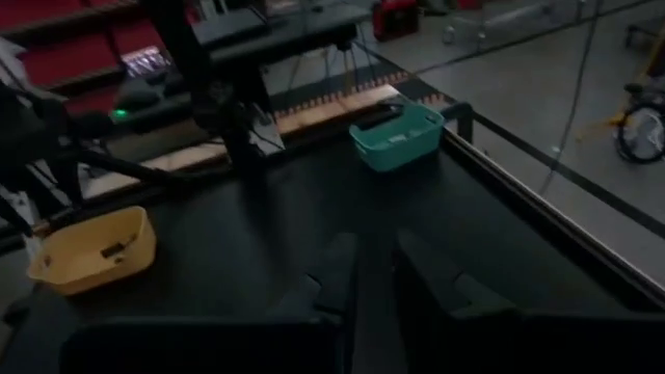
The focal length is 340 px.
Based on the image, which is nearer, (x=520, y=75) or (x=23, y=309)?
(x=23, y=309)

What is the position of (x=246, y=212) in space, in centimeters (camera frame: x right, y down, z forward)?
(-15.4, 4.1, 58.7)

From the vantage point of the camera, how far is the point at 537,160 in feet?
5.92

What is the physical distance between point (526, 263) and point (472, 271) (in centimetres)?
6.6

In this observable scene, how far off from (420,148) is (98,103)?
8.349ft

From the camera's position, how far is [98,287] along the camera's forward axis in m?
0.51

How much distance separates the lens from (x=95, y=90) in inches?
90.20

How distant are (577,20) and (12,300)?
13.954ft

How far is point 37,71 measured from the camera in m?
2.12

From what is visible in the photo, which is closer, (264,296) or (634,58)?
(264,296)

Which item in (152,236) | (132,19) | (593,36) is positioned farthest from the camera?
(593,36)

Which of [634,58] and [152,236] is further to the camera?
[634,58]

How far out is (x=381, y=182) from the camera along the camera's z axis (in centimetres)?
58.4

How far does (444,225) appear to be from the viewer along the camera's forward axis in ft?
1.58

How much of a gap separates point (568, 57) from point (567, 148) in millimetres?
1303

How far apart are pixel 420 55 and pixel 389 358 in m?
3.34

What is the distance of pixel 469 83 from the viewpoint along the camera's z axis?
8.621 ft

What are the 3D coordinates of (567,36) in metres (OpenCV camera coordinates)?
(2.063, -1.352, 2.974)

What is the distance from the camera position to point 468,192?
20.68 inches

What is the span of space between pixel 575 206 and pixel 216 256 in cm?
162.2

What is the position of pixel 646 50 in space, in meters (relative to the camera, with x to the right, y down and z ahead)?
(2.327, -1.037, 2.513)

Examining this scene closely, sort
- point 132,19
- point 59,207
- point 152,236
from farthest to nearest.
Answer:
1. point 132,19
2. point 59,207
3. point 152,236

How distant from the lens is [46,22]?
195.6cm
